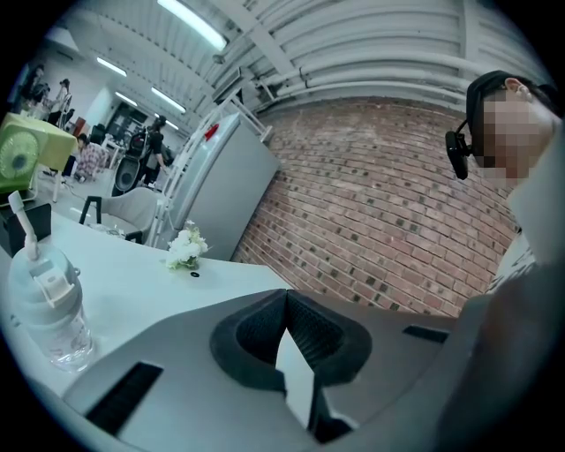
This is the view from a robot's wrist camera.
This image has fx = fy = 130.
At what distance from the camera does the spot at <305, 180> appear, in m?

around 1.016 m

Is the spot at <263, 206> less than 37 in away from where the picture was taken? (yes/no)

no

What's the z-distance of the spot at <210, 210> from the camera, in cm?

around 84.1 cm

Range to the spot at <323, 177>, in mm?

around 937 mm

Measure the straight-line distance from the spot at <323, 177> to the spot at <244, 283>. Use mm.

around 856 mm

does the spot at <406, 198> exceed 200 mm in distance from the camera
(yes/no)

yes

